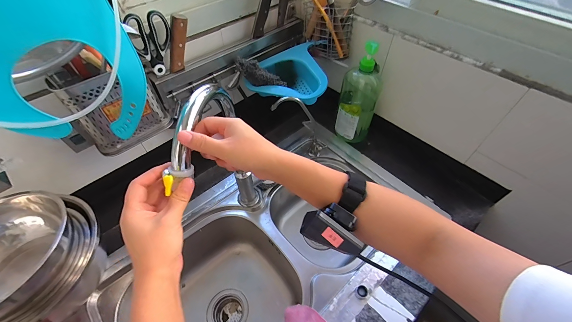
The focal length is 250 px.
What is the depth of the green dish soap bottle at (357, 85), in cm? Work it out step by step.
Opposite edges: (372, 40), (347, 142)
Physical size ≈ 28.9 cm
Size in the image = √((372 − 347)² + (142 − 40)²) = 105 px
Distance = focal length × physical size / size in the image = 250 × 28.9 / 105 = 68.8 cm
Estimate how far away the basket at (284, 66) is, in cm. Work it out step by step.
Opposite edges: (244, 81), (328, 81)
Physical size ≈ 23.1 cm
Size in the image = 328 − 244 = 84 px
Distance = focal length × physical size / size in the image = 250 × 23.1 / 84 = 68.8 cm
